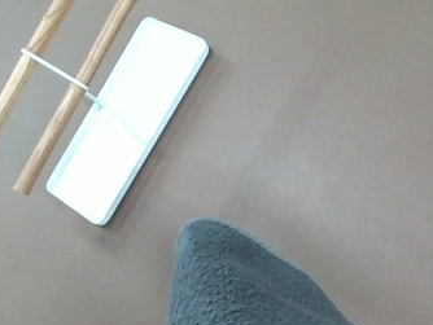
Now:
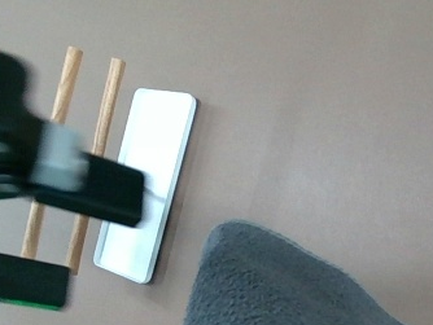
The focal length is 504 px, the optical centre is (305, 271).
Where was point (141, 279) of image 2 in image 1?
[97, 220]
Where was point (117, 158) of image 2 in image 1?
[104, 83]
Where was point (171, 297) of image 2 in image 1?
[126, 246]
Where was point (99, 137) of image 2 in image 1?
[95, 53]
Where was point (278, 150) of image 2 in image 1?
[284, 127]
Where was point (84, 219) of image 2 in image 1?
[53, 139]
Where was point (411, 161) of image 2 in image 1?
[421, 178]
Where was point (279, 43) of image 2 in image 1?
[315, 17]
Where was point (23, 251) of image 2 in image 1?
out of view
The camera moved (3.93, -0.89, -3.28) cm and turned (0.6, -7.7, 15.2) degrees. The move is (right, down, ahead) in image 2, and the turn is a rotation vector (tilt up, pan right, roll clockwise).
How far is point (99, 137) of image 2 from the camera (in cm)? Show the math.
Match in image 1: (95, 53)
Lens distortion: small
Without the rotation = (95, 53) rotated by (-0.6, 7.7, -15.2) degrees = (125, 121)
Disparity in x = 125 - 99 = 26 px
Pixels from centre = 125 - 305 = -180 px
Depth = (focal length * move right - pixels from centre * move ahead) / disparity = (504 * 3.93 - (-180) * (-3.28)) / 26 = (1980.72 - 590.4) / 26 = 1390.32 / 26 = 53.5 cm
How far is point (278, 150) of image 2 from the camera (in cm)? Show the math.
Match in image 1: (284, 127)
Lens distortion: small
Without the rotation = (284, 127) rotated by (-0.6, 7.7, -15.2) degrees = (315, 134)
Disparity in x = 315 - 278 = 37 px
Pixels from centre = 315 - 305 = 10 px
Depth = (focal length * move right - pixels from centre * move ahead) / disparity = (504 * 3.93 - 10 * (-3.28)) / 37 = (1980.72 - (-32.8)) / 37 = 2013.52 / 37 = 54.4 cm
